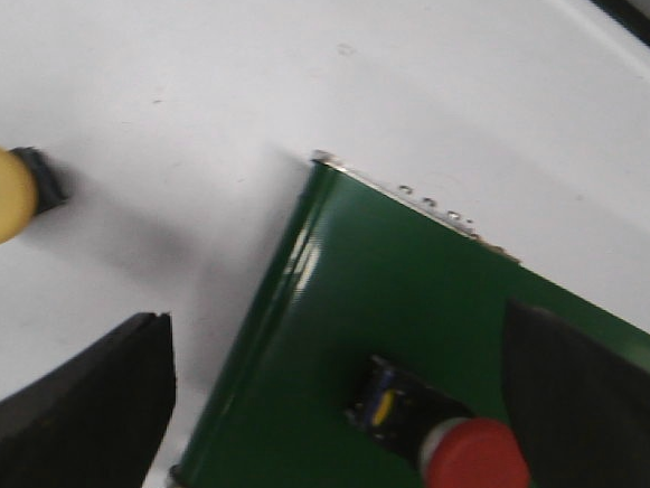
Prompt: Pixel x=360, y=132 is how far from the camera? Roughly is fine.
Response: 12 inches

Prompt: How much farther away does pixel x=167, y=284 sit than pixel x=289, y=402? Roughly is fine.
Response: 2 inches

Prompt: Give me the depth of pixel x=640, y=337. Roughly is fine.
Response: 11 inches

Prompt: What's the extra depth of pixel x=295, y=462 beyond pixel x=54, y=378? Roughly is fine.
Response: 6 inches

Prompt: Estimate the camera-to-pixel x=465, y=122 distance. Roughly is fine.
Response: 13 inches

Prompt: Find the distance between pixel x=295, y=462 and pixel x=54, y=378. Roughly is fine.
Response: 7 inches

